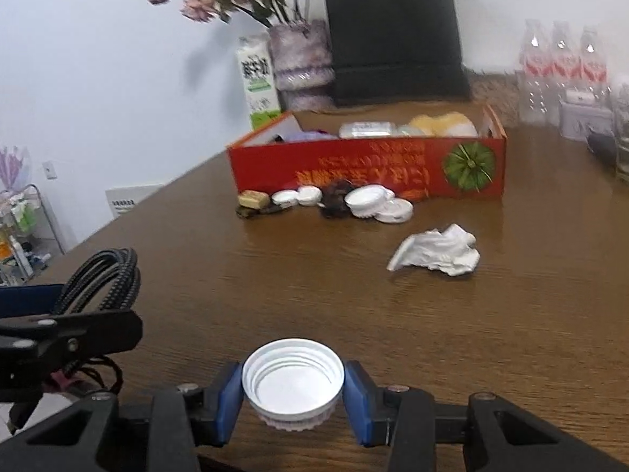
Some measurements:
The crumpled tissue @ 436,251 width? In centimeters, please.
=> 3.2 cm
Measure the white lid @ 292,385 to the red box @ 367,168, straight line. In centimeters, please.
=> 33.9 cm
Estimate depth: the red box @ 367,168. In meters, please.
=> 0.427 m
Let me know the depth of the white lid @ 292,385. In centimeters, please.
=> 13.8 cm
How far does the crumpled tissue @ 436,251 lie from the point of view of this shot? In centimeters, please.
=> 29.0 cm
